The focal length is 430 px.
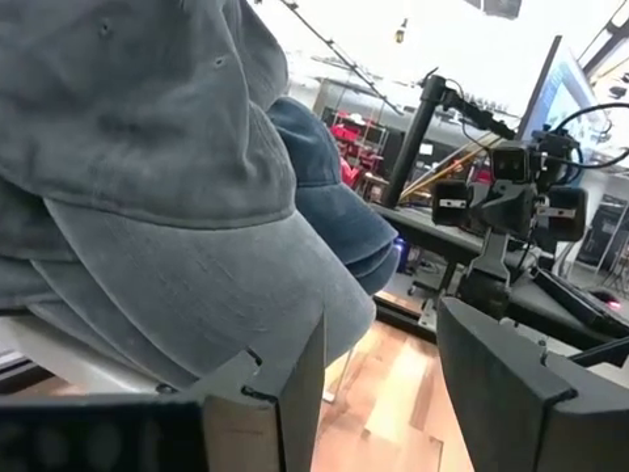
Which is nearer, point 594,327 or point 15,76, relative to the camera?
point 15,76

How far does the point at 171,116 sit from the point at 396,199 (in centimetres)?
98.9

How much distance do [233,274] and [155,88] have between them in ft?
0.310

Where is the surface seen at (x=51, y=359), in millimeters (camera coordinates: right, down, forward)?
(-121, 57, 202)

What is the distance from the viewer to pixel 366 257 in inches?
14.20

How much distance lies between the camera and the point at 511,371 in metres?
0.065

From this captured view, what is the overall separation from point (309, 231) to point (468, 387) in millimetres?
162

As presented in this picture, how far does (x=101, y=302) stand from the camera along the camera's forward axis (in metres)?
0.193

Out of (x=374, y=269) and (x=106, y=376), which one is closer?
(x=106, y=376)

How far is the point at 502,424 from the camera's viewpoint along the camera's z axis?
0.226ft

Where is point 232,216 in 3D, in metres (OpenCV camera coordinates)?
(-0.039, -0.009, 0.205)

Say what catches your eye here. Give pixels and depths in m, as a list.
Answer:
- grey hat (130, 197): 0.192 m

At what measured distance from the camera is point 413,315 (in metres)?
0.695

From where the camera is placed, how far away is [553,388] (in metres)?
0.059

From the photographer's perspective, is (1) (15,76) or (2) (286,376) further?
(1) (15,76)

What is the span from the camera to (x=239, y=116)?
0.209 meters

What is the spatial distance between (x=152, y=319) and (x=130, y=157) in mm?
72

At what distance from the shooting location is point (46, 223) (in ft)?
0.641
